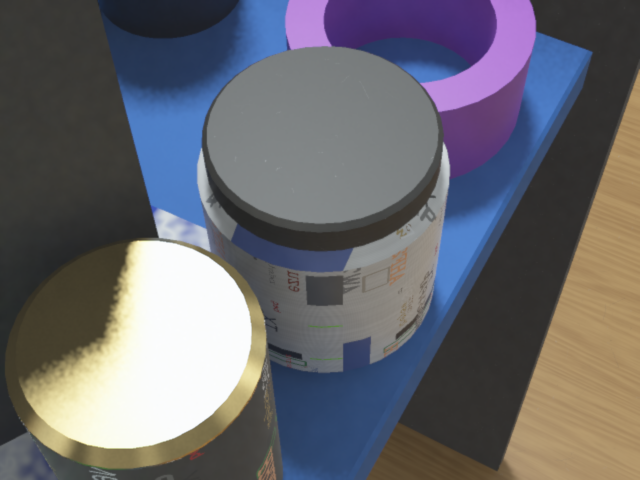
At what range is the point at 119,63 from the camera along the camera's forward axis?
496 millimetres

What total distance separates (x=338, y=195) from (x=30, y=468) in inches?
6.34

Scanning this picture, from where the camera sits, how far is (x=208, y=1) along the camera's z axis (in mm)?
495

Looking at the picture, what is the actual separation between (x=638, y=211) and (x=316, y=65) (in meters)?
1.177

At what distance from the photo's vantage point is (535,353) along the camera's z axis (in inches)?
38.41

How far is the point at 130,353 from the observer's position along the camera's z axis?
0.280m

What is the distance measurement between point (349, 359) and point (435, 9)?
0.622 ft

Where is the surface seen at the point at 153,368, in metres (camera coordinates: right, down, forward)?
(-0.046, 0.035, 0.278)

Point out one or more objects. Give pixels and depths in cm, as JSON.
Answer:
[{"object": "jar", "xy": [327, 201], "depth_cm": 32.3}]

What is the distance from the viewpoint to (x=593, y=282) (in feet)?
4.512

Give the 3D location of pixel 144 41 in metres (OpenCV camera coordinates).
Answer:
(-0.088, -0.099, 0.504)

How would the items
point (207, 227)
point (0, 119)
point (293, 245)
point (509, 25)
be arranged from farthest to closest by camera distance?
point (509, 25), point (207, 227), point (293, 245), point (0, 119)

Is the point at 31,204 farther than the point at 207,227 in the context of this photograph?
No

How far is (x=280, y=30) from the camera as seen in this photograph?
507 millimetres

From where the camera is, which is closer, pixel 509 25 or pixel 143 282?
pixel 143 282

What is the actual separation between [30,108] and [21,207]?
38mm

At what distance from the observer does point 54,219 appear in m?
0.304

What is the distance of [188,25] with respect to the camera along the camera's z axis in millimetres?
500
